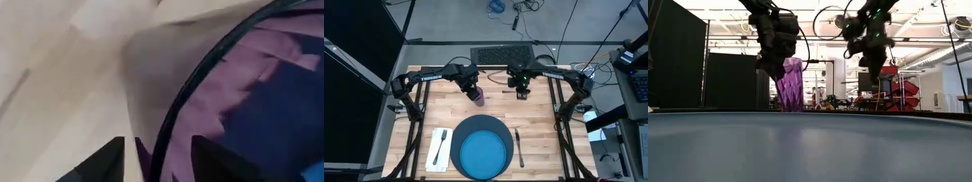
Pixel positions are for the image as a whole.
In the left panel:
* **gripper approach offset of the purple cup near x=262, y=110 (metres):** 0.132
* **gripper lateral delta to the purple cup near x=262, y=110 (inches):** 4.3 to the right
